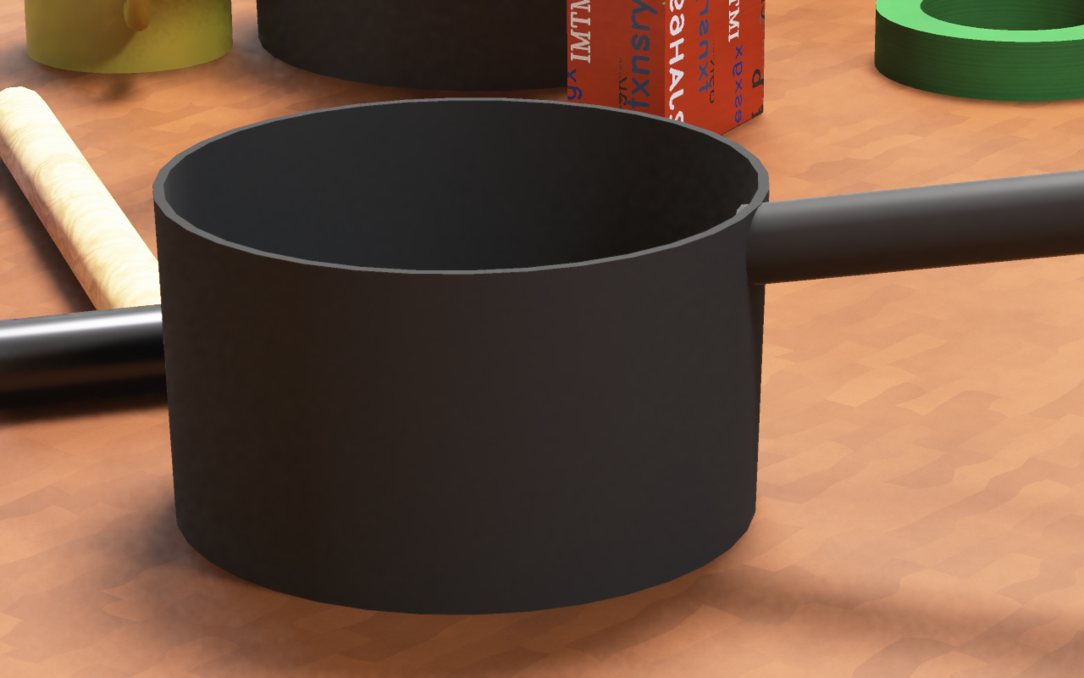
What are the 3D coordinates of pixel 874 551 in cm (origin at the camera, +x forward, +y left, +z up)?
(99.8, -9.1, -5.8)

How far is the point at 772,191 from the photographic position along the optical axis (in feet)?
4.336

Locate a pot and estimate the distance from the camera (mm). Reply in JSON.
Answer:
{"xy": [502, 372], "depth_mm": 935}

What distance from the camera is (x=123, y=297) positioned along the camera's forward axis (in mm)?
1140

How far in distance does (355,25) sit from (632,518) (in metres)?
0.536

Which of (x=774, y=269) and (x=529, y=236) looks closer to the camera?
(x=774, y=269)

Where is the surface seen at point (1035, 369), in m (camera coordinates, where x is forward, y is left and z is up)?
(1.137, -0.154, -0.010)

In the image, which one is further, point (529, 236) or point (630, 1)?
point (630, 1)

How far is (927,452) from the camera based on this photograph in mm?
1069

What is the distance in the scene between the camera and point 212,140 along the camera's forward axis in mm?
1043

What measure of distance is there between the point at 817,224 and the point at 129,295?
26.4cm

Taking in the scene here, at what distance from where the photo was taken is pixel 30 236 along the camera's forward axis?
50.17 inches

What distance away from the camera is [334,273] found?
93.1 cm

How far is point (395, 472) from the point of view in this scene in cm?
94.6

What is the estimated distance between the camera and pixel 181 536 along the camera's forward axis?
3.318ft

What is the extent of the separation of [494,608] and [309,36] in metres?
0.562

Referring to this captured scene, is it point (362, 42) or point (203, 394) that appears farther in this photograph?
point (362, 42)

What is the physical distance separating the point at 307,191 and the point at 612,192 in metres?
0.090
